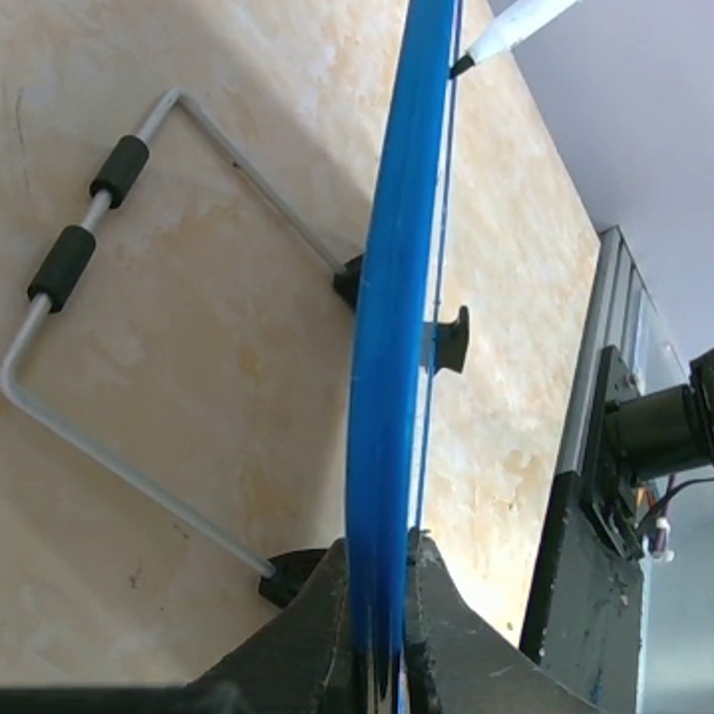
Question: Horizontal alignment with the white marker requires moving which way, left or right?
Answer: right

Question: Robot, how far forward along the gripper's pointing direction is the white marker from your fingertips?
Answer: 12.0 centimetres

